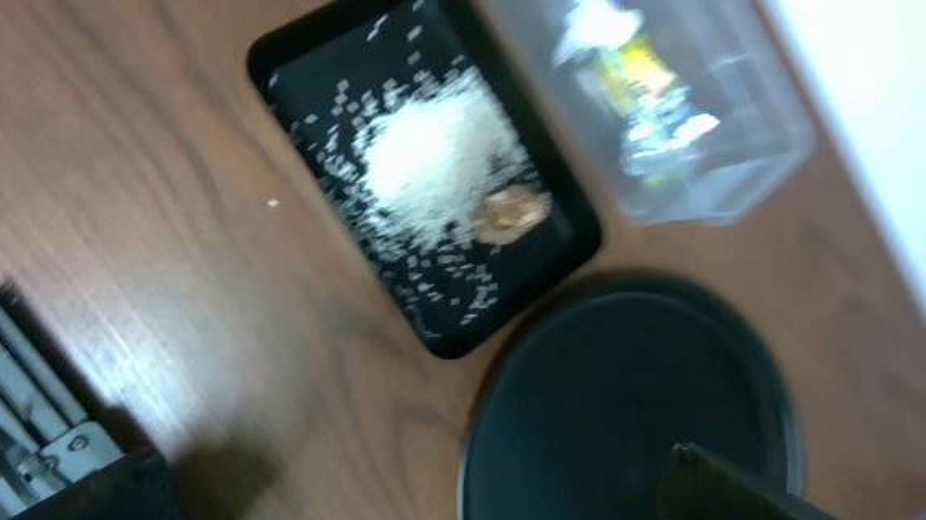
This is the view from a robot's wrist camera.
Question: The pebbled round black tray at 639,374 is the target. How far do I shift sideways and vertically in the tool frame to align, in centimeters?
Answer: The gripper should go 20.7 centimeters right and 21.0 centimeters down.

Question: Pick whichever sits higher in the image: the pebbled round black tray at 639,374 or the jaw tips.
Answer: The pebbled round black tray at 639,374 is higher in the image.

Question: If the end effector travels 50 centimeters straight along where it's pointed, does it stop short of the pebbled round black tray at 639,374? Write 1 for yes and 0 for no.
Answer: 0

